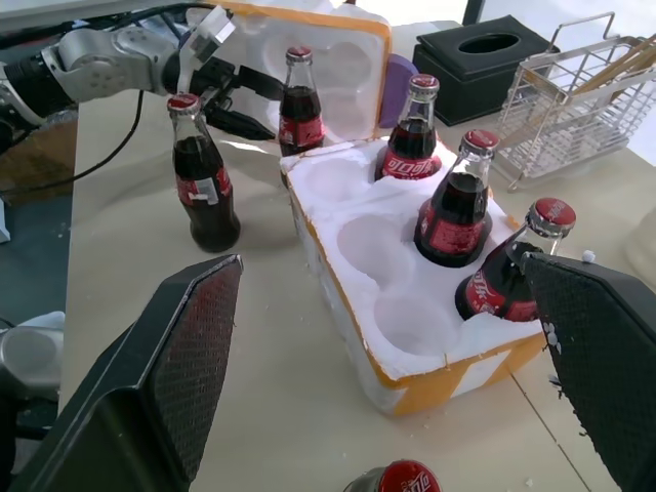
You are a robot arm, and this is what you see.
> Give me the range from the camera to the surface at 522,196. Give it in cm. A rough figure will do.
Estimated at 55 centimetres.
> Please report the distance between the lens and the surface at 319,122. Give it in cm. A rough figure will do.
That's 46 centimetres.
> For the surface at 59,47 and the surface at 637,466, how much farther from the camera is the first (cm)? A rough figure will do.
Looks like 34 centimetres.
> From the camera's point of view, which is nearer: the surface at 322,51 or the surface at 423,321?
The surface at 423,321 is nearer the lens.
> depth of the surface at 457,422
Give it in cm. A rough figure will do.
35 centimetres from the camera.
